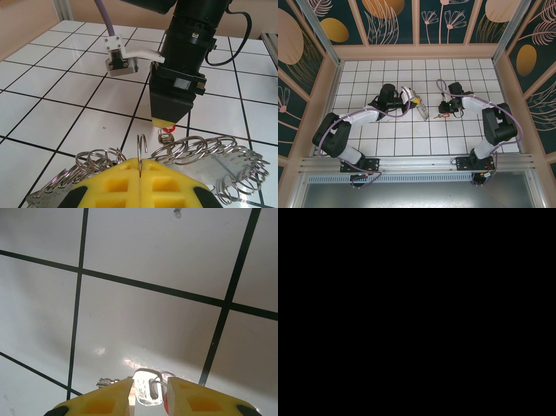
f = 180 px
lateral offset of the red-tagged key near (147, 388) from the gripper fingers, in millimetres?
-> left: 2 millimetres
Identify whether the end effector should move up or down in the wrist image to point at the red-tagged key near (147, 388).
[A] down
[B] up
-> A
